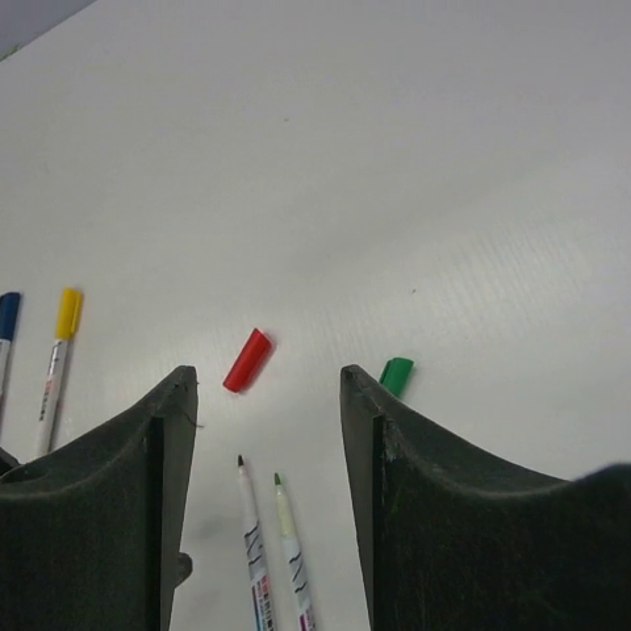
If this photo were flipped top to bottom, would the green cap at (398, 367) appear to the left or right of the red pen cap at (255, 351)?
Right
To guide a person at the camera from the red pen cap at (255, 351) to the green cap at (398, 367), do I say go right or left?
Right
